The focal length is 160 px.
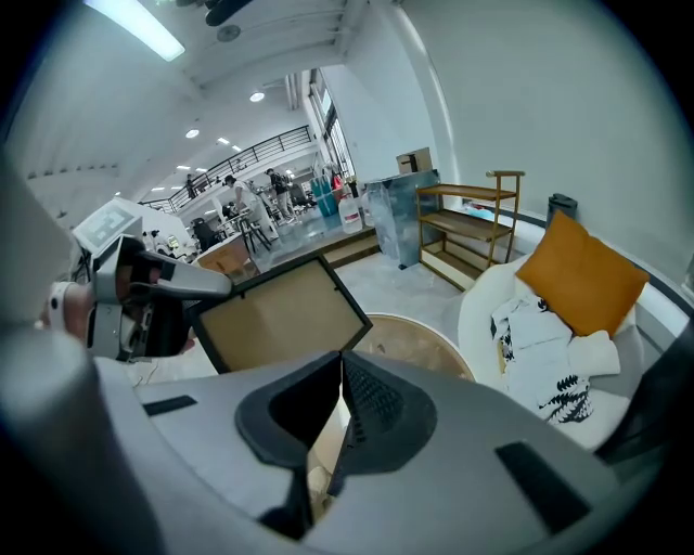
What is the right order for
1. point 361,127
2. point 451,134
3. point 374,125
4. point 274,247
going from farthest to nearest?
point 274,247 > point 361,127 > point 374,125 > point 451,134

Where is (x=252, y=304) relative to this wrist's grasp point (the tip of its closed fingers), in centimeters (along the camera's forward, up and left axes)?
(7.8, 1.4, 11.0)

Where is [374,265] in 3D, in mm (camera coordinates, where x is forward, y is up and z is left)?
(1707, 84, -297)

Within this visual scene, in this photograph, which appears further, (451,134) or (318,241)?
(318,241)

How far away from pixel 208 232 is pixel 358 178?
3275mm

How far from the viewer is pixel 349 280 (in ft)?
5.289

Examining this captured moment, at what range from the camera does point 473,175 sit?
1031 millimetres

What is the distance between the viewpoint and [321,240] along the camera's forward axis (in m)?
2.297

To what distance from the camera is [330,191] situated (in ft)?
10.840

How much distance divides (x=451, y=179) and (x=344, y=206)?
1.283 m

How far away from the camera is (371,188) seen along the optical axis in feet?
4.588

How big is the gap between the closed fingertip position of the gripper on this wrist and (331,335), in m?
0.136

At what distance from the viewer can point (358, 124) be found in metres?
1.994

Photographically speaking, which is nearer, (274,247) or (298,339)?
(298,339)

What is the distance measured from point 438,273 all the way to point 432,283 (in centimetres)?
10.4

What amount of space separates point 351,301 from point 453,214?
1.304 meters

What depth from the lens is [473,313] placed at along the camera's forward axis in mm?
611

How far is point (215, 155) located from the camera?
15.130 ft

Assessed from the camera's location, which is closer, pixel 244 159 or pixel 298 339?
pixel 298 339

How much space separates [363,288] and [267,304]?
1.258m

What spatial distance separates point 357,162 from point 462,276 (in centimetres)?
283.6

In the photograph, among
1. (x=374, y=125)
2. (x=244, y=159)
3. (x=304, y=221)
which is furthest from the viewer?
(x=244, y=159)

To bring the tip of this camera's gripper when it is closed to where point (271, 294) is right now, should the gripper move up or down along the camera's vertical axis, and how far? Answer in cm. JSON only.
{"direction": "up", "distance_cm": 2.5}

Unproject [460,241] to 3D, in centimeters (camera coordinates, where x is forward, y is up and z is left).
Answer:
(123.8, 27.5, -98.4)

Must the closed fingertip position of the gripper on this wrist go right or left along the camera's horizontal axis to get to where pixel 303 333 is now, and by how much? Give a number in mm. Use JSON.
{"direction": "left", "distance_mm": 53}

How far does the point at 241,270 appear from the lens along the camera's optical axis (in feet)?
6.404

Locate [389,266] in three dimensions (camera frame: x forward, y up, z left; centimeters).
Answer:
(160.4, 6.9, -43.4)
